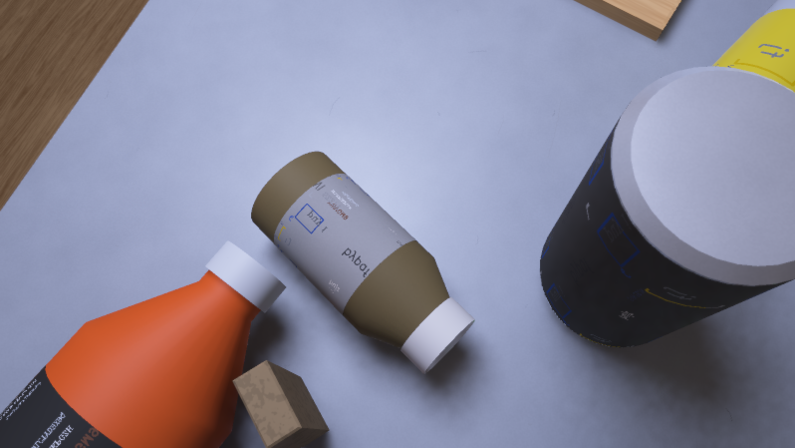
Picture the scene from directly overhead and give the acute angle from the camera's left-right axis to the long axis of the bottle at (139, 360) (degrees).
Roughly 53°.
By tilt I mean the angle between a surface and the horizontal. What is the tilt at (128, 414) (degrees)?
Roughly 20°.
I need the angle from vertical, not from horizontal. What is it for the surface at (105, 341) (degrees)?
Roughly 53°.
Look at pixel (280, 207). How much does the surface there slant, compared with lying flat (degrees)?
Roughly 29°.
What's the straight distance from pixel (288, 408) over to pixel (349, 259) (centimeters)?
Roughly 6.1 cm.
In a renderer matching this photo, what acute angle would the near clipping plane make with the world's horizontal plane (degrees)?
Roughly 19°.
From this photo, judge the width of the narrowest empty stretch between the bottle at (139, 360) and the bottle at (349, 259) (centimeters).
Roughly 0.9 cm.
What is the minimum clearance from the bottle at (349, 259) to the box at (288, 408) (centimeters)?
Roughly 3.0 cm.
